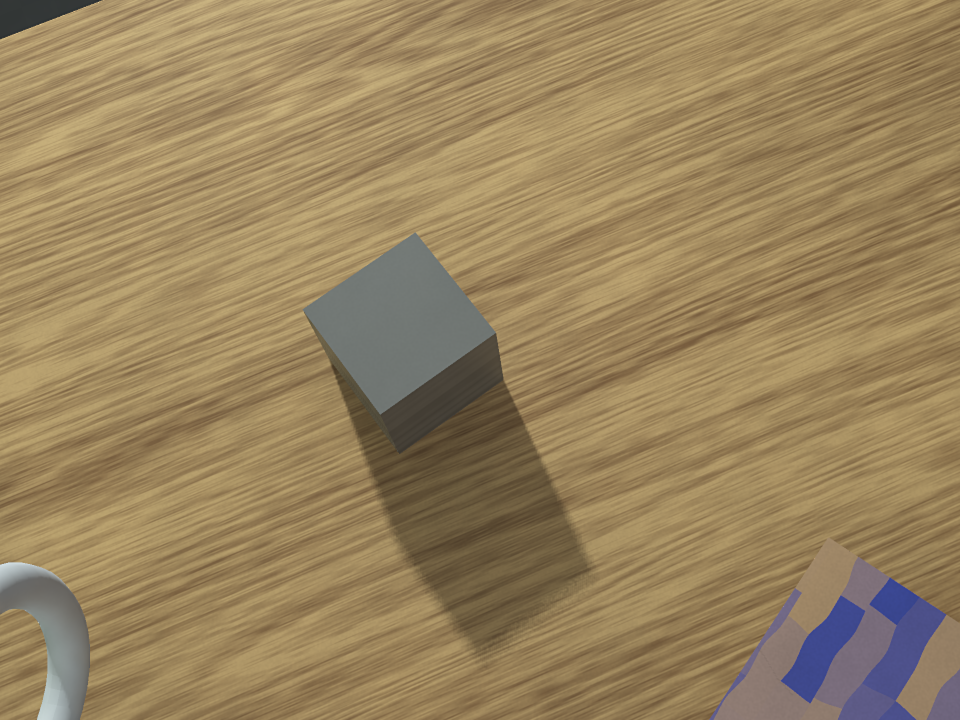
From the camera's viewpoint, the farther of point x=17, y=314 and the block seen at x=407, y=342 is point x=17, y=314.
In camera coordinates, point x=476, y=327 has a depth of 12.3 in.
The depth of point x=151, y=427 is 13.7 in.
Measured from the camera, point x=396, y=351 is 12.3 in away.
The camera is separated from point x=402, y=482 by 13.3 in.
